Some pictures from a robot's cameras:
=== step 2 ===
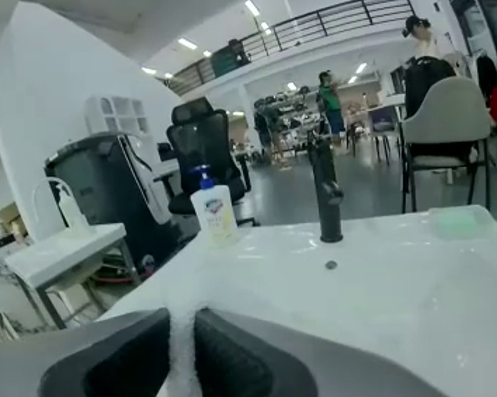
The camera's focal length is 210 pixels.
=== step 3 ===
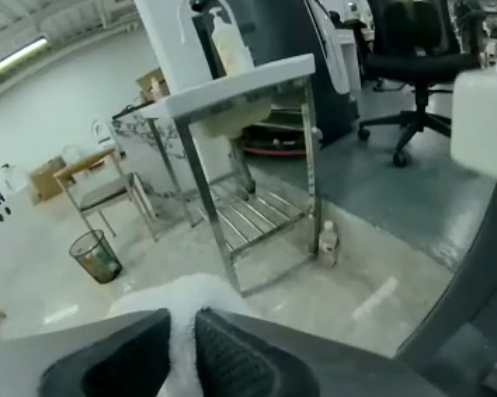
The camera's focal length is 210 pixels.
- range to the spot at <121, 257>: 1.20 meters
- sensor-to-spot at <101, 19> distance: 2.43 meters
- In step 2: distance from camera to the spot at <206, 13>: 4.68 meters
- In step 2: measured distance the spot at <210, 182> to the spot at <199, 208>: 0.06 meters
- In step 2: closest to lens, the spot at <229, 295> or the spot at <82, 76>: the spot at <229, 295>
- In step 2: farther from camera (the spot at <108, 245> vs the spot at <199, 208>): the spot at <108, 245>
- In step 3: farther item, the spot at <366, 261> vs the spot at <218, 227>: the spot at <366, 261>
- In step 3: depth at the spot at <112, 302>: 0.89 meters
